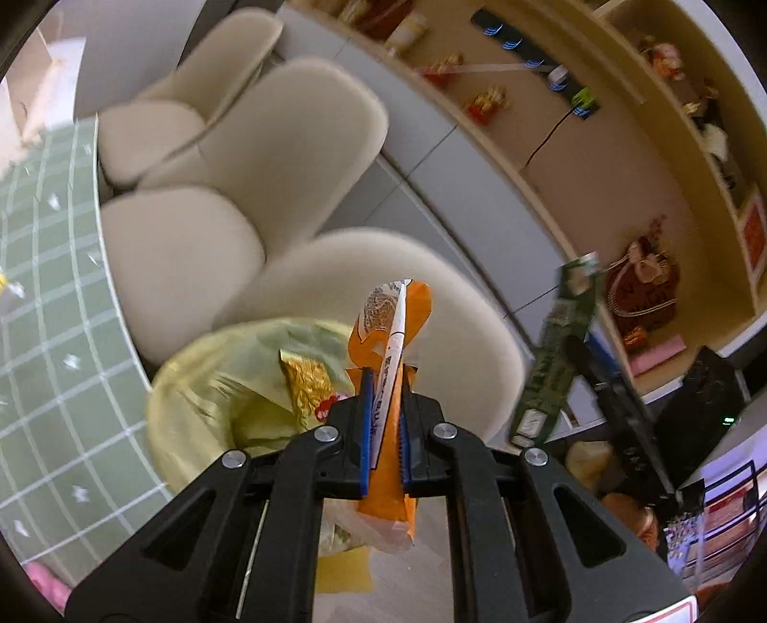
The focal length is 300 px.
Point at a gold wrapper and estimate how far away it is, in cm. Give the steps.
Position in the image: (307, 384)
Endpoints: (288, 391), (331, 379)
Apparent size = √((331 - 288)² + (391 - 379)²) = 45 px
Actual size ≈ 4.3 cm
Distance = focal length · actual size / apparent size = 300 · 4.3 / 45 = 28.7 cm
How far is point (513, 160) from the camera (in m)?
0.73
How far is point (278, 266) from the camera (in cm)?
27.4
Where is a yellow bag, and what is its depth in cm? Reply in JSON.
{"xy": [230, 379], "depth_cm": 21.3}
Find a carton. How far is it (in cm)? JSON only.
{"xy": [556, 355], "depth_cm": 17.2}
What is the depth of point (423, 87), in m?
0.54
